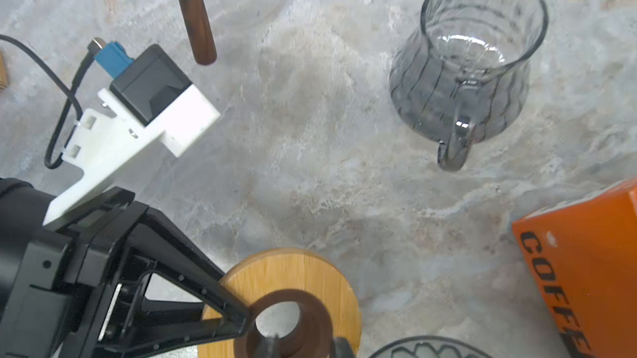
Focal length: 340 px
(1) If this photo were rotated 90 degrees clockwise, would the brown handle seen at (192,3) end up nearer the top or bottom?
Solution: top
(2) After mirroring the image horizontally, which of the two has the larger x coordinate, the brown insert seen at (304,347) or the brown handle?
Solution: the brown handle
